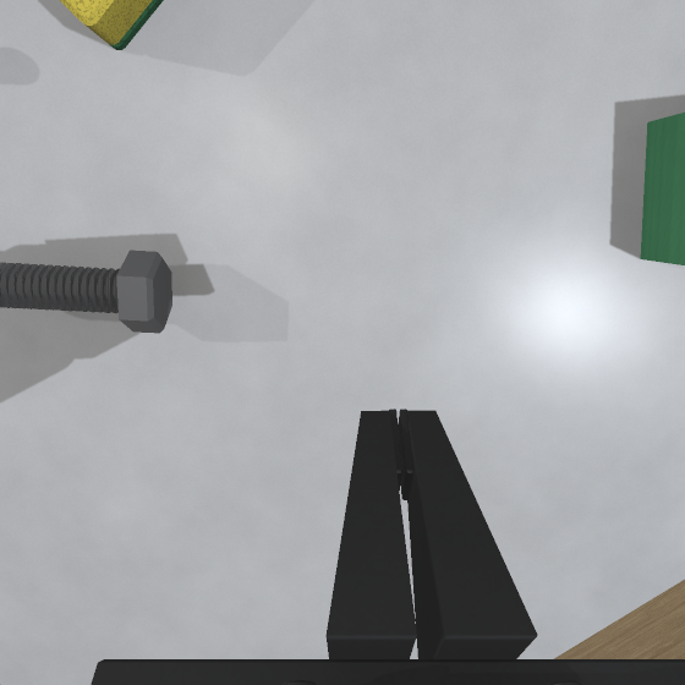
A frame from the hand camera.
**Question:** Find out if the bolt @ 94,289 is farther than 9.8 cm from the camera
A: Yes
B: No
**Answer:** A

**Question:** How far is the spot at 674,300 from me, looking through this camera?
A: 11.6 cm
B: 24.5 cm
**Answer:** B

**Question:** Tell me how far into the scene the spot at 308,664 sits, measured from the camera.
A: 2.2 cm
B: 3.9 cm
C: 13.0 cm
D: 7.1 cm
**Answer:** D

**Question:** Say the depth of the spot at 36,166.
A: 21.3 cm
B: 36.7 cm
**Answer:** A

